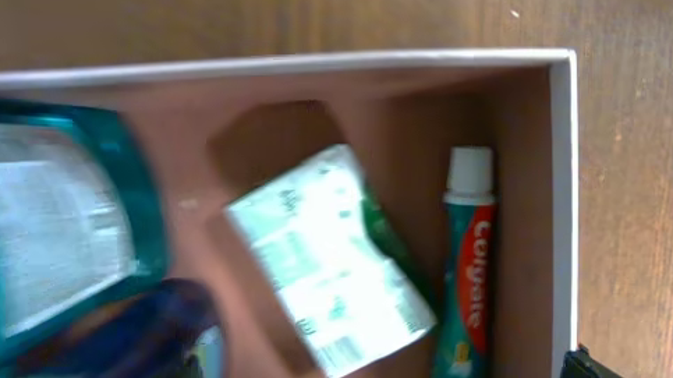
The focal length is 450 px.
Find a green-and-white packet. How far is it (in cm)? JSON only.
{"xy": [333, 261], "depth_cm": 17.5}
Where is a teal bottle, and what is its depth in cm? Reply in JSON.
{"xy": [35, 237], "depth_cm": 12.8}
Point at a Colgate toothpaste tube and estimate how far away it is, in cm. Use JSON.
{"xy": [461, 313], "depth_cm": 19.3}
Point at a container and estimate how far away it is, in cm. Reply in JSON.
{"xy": [562, 204], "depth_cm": 12.3}
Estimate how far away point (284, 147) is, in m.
0.201
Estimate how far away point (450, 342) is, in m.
0.198
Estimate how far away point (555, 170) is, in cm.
12.3
